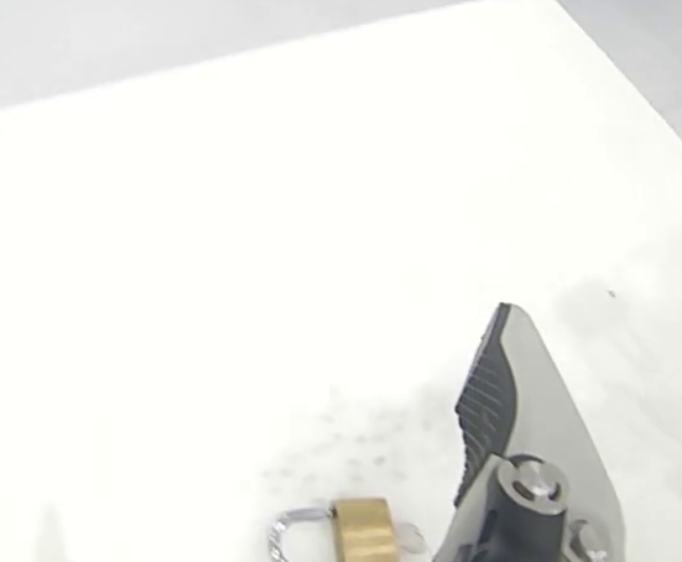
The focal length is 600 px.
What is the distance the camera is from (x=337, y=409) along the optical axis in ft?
1.26

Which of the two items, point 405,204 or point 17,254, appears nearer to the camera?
point 17,254

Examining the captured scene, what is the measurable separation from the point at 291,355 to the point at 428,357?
99 mm

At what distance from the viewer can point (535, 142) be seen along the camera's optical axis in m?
0.58

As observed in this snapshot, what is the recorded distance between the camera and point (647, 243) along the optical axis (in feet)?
1.87

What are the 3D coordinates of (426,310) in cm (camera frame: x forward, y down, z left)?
(44.6, 2.1, -5.9)

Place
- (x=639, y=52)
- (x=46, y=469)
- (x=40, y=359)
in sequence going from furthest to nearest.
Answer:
(x=639, y=52), (x=40, y=359), (x=46, y=469)

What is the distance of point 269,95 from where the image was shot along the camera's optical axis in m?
0.49

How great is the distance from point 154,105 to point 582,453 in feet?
1.36

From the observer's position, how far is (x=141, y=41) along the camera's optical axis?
1.35m

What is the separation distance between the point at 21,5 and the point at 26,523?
1.39 m

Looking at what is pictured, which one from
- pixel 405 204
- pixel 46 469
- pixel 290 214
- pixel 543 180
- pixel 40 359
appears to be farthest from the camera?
pixel 543 180

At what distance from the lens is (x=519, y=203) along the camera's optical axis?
0.53 m

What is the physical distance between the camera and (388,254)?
45.6 centimetres

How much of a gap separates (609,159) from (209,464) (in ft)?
1.54

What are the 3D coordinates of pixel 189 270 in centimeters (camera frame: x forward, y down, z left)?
(38.9, -0.7, 10.0)

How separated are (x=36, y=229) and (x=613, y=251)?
463mm

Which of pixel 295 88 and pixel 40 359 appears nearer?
pixel 40 359

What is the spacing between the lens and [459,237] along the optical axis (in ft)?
1.61

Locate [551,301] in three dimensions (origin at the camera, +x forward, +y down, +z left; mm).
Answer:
(496, 16, -158)

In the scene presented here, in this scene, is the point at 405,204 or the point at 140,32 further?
the point at 140,32

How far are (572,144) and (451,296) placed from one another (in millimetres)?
231

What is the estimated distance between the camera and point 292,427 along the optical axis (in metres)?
0.37
